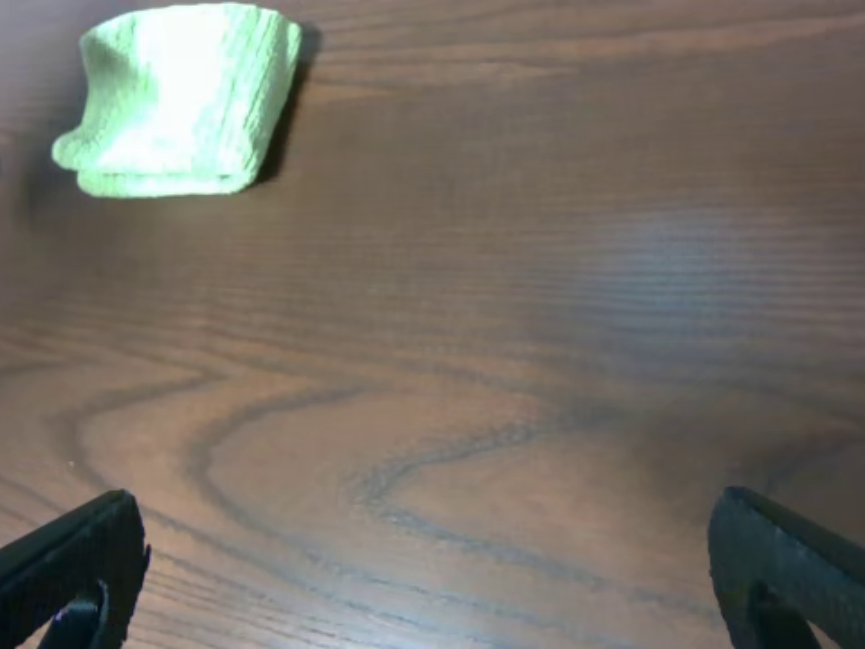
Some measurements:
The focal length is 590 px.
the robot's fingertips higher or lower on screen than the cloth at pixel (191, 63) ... lower
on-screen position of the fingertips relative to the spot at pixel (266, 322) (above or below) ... below
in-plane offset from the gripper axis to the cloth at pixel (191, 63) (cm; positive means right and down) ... [-14.0, -6.7]
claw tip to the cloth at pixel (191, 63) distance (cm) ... 35.4
